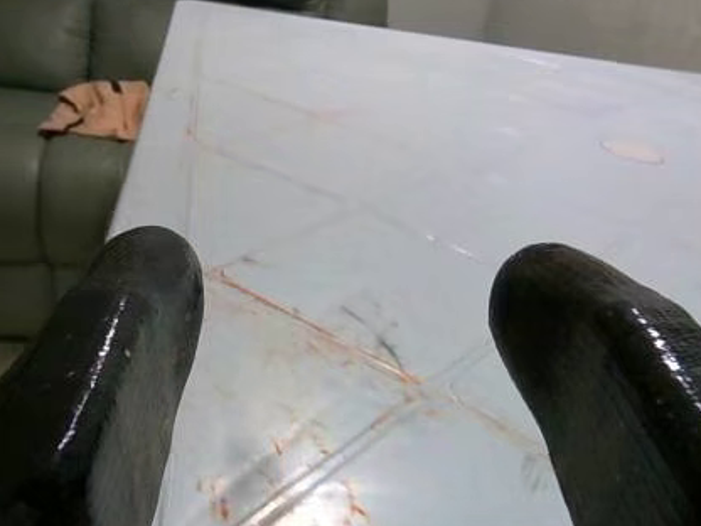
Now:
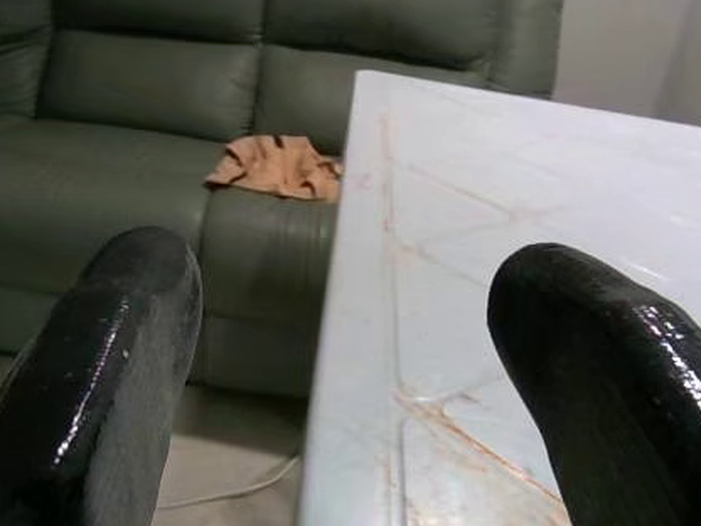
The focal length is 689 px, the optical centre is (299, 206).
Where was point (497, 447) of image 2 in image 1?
[271, 296]
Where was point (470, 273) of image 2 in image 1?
[267, 165]
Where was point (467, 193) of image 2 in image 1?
[274, 101]
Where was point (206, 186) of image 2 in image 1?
[40, 135]
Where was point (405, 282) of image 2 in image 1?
[202, 175]
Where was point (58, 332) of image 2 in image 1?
on the gripper
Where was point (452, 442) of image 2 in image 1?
[229, 295]
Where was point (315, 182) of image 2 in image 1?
hidden
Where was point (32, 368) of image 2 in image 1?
on the gripper
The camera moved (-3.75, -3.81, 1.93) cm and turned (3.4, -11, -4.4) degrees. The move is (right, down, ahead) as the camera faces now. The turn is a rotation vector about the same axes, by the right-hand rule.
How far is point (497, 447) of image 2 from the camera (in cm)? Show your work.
Same point in image 1: (271, 296)
Lens distortion: small
With the camera's turn undone = (271, 296) rotated by (-3.4, 11, 4.4) degrees = (396, 342)
Shift in y = 342 − 447 = -105 px
Pixels from centre = 342 − 206 = 136 px
Depth = (focal length × move down − pixels from centre × move ahead) / shift = (689 × (-3.81) − 136 × 1.93) / (-105) = (-2625.09 − 262.48) / (-105) = -2887.57 / (-105) = 27.5 cm
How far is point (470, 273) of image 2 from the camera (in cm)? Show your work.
Same point in image 1: (267, 165)
Lens distortion: small
With the camera's turn undone = (267, 165) rotated by (-3.4, 11, 4.4) degrees = (402, 209)
Shift in x = 402 − 470 = -68 px
Pixels from centre = 402 − 299 = 103 px
Depth = (focal length × move right − pixels from centre × move ahead) / shift = (689 × (-3.75) − 103 × 1.93) / (-68) = (-2583.75 − 198.79) / (-68) = -2782.54 / (-68) = 40.9 cm
